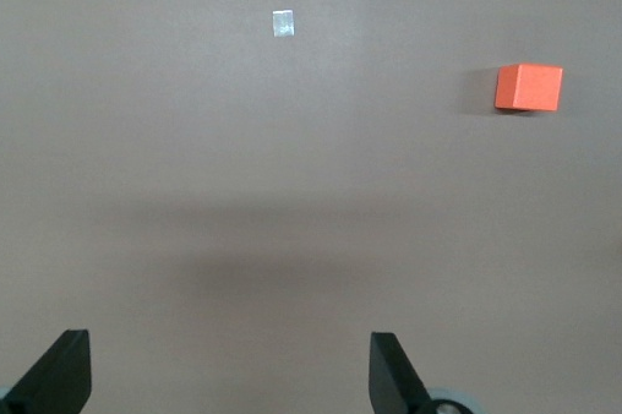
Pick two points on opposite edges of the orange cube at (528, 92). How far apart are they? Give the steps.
Physical size ≈ 5.0 cm
Edge pixels: (527, 109), (530, 64)
Size in pixels = √((530 − 527)² + (109 − 64)²) = 45 px
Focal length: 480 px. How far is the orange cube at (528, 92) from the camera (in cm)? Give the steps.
Distance from the camera = focal length × physical size / size in pixels = 480 × 5.0 / 45 = 53.3 cm
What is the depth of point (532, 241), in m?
0.592
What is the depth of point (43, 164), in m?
0.594
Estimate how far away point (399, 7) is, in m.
0.560
